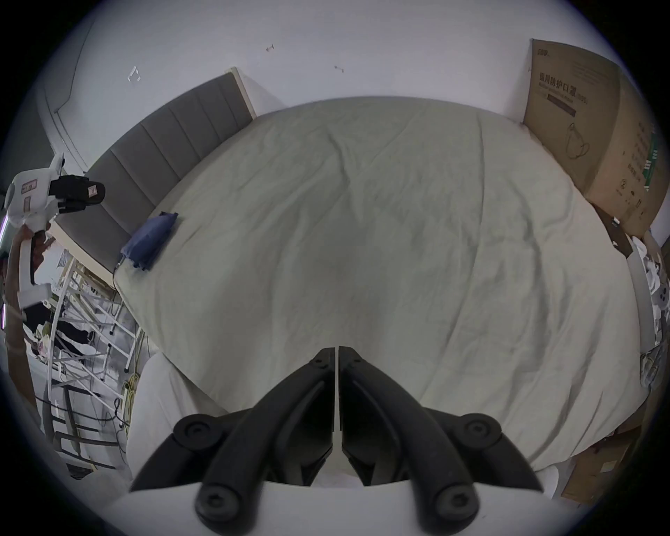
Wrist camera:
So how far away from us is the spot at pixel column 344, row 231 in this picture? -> 27.5 centimeters
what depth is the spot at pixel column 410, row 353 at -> 18.0 centimeters
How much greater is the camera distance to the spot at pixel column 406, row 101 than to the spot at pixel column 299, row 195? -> 26.1 centimeters
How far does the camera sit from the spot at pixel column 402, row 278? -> 22.3 centimeters
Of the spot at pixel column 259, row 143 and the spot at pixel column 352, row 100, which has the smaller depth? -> The spot at pixel column 259, row 143
